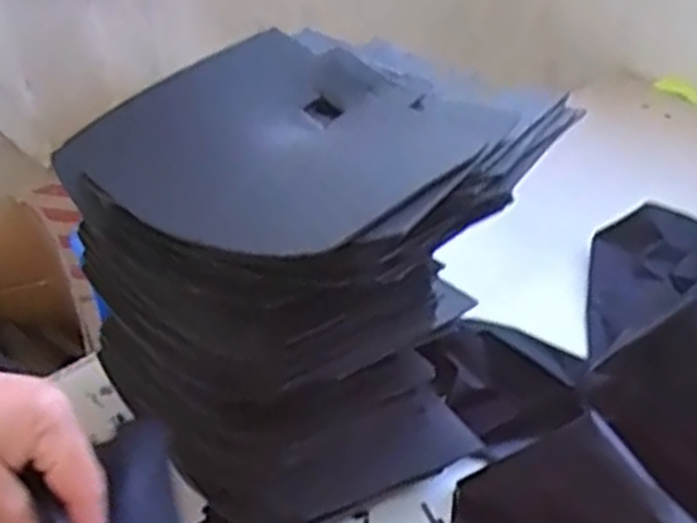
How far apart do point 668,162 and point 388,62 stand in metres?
0.46

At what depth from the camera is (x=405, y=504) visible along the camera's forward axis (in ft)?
2.03

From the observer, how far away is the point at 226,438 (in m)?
0.60

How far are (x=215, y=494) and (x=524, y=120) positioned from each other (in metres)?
0.31

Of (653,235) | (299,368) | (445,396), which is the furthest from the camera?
(653,235)

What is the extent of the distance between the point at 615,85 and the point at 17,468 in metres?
0.88

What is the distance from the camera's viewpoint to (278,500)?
0.60 meters

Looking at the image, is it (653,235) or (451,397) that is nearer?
(451,397)

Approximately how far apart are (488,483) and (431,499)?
42mm

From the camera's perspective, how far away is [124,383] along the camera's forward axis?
711 millimetres

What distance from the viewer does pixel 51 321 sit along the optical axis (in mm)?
1427

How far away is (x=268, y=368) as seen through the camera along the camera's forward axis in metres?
0.57

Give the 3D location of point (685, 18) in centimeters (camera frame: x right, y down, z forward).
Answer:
(38.2, -27.6, 103.1)

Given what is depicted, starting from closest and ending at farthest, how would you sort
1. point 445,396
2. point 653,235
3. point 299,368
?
point 299,368, point 445,396, point 653,235

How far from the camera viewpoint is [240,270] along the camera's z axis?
0.52 m

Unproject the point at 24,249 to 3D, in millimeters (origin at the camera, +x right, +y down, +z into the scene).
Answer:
(-528, -19, 1444)

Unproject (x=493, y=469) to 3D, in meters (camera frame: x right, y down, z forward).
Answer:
(0.097, 0.140, 0.608)

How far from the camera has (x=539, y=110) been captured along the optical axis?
580 millimetres

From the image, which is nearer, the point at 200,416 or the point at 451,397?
the point at 200,416

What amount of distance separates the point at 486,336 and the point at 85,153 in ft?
1.06

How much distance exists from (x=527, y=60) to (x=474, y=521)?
77.0cm

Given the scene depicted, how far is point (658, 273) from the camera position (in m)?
0.76

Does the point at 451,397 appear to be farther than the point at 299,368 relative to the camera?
Yes
